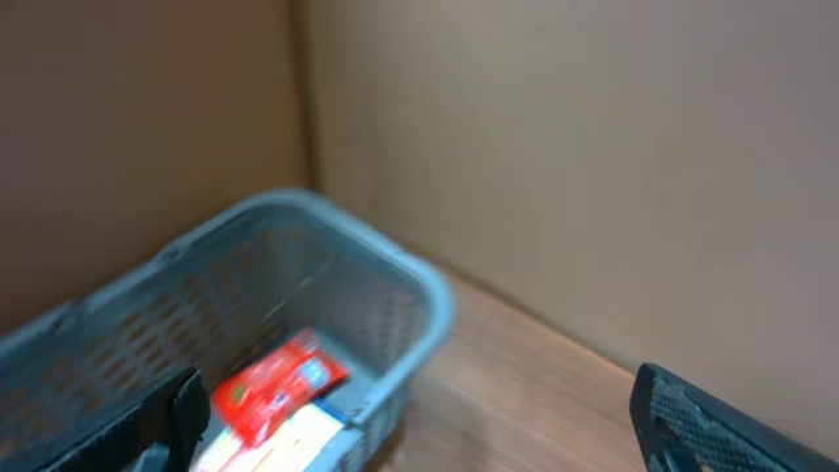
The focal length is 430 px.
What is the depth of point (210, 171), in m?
0.572
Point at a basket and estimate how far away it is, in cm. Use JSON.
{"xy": [283, 268], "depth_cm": 58.8}
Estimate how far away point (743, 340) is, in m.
0.559
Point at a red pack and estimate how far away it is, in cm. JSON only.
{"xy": [264, 393], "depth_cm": 56.9}
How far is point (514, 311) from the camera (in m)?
0.775
